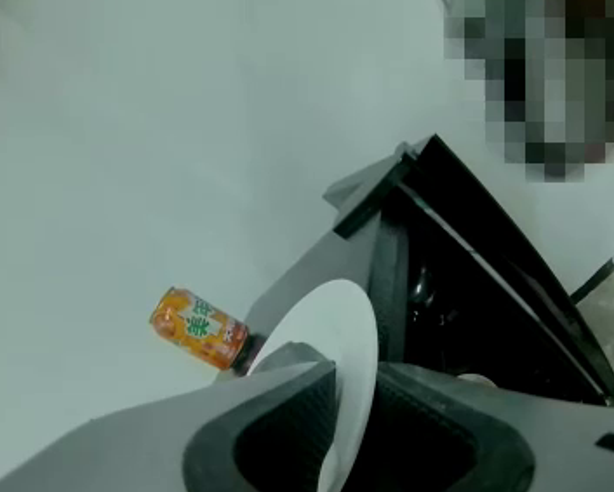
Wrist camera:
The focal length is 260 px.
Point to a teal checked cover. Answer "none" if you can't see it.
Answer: none
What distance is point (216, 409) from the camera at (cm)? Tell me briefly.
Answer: Point (216, 409) is at a depth of 6.6 cm.
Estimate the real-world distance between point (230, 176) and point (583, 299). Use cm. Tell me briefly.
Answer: Point (230, 176) and point (583, 299) sit about 129.4 cm from each other.
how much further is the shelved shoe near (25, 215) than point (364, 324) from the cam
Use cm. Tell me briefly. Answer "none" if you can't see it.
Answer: none
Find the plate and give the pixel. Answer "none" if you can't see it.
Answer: (327, 325)
